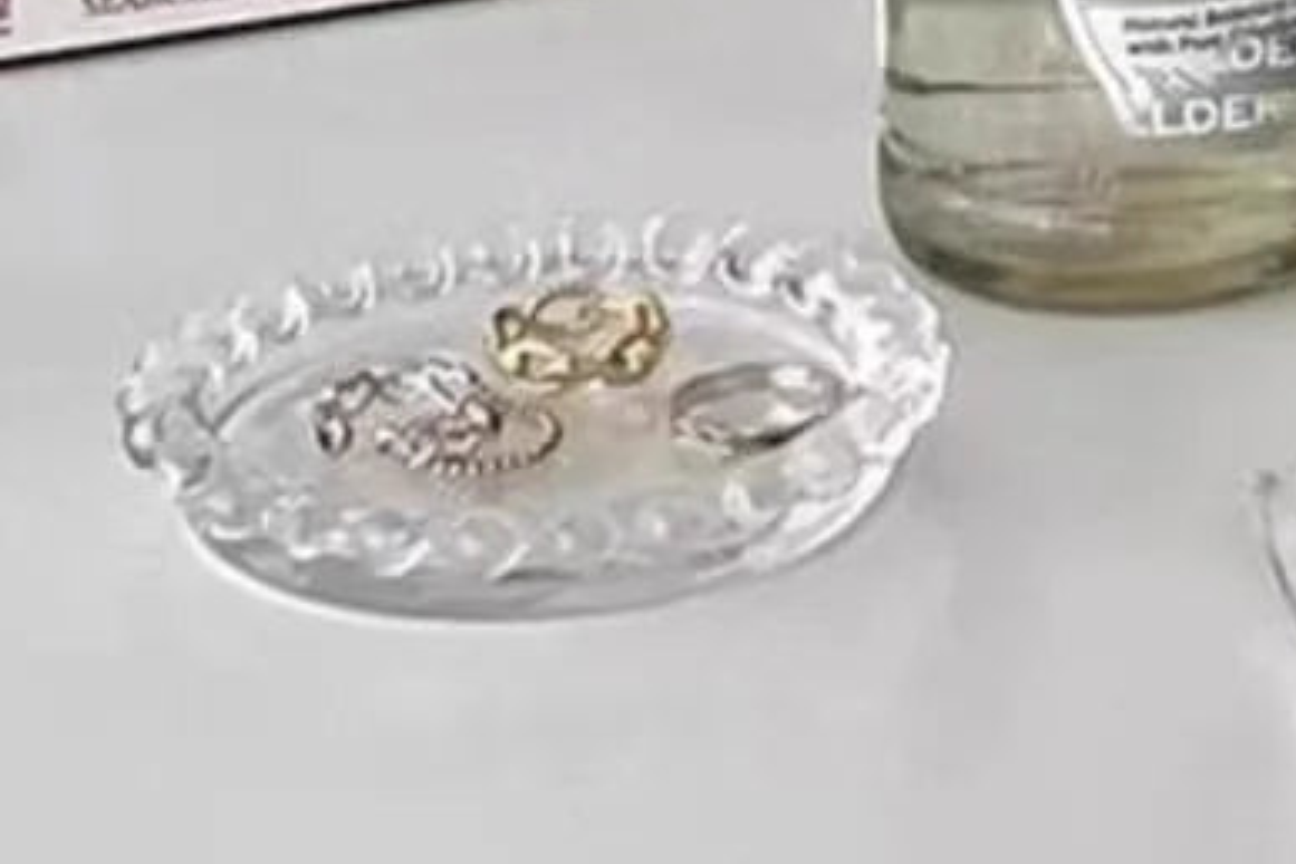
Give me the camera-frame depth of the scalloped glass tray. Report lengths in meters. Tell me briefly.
Around 1.3 m.
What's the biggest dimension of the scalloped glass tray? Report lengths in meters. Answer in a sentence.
My estimate is 0.1 m.
